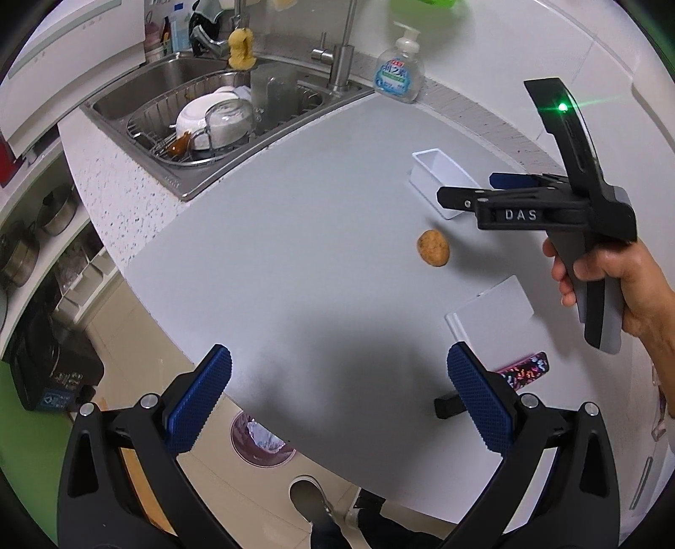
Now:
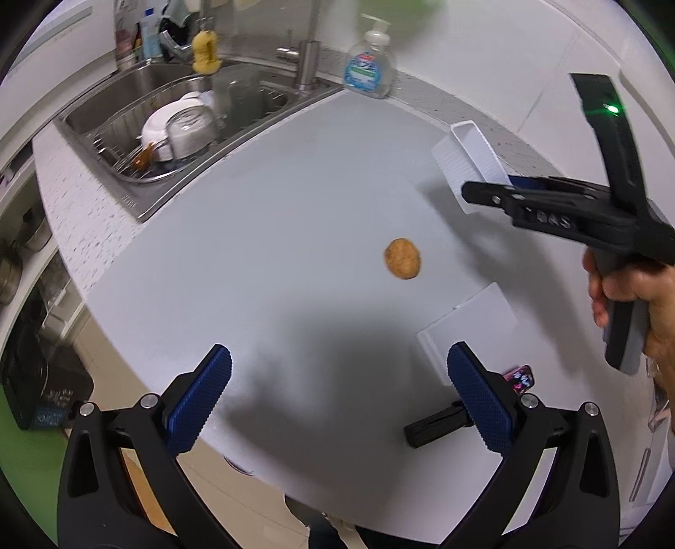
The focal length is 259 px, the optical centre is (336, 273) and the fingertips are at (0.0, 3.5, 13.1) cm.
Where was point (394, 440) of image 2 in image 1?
[423, 413]
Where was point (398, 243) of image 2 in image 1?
[429, 234]
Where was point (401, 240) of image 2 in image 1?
[433, 231]
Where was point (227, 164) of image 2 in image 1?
[269, 154]
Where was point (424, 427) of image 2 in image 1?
[451, 399]
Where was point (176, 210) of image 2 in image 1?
[220, 193]
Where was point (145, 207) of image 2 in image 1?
[188, 188]
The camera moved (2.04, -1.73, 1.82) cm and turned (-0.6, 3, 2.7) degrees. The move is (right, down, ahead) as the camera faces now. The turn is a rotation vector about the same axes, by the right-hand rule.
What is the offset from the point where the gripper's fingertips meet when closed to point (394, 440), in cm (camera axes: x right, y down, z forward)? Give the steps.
Same point in image 1: (423, 413)
Lens distortion: too large to triangulate
Depth: about 15.0 cm
Right of the camera: about 4.0 cm
Down from the camera: about 11.6 cm
From the fingertips = (right, down, depth) - fingertips = (4.0, 11.6, 15.0) - (0.0, 3.5, 13.1) = (4.0, 8.1, 1.9) cm
Is that point where the fingertips would close? no
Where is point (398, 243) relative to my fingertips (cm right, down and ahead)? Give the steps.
Same point in image 1: (429, 234)
Lens distortion: too large to triangulate
Depth: about 21.5 cm
Right of the camera = (x - centre x) * depth / focal length = (398 - 336) * 21.5 / 259 = 5.1 cm
Down from the camera = (y - centre y) * depth / focal length = (243 - 273) * 21.5 / 259 = -2.5 cm
From the fingertips = (right, down, depth) - fingertips = (5.1, -2.5, 21.5) - (0.0, 3.5, 13.1) = (5.1, -6.0, 8.4) cm
Is that point where the fingertips would close? no
